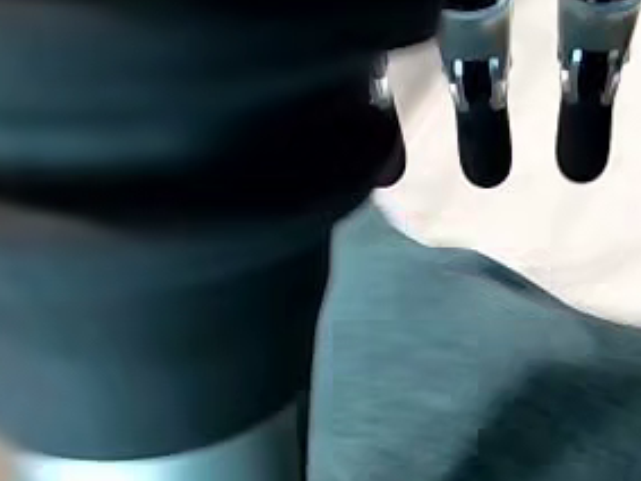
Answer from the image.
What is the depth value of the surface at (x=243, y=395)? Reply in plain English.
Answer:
The surface at (x=243, y=395) lies at roughly 2.5 inches from the camera.
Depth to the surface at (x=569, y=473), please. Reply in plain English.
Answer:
Seen from the camera, the surface at (x=569, y=473) lies at a depth of 3.3 inches.
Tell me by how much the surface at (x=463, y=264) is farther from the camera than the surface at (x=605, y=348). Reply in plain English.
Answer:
The distance from the camera to the surface at (x=463, y=264) exceeds that to the surface at (x=605, y=348) by 2.5 inches.
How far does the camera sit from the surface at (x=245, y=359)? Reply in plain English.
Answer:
Measured from the camera, the surface at (x=245, y=359) is 2.4 inches away.
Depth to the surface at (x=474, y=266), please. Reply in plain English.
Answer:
In camera coordinates, the surface at (x=474, y=266) has a depth of 6.4 inches.
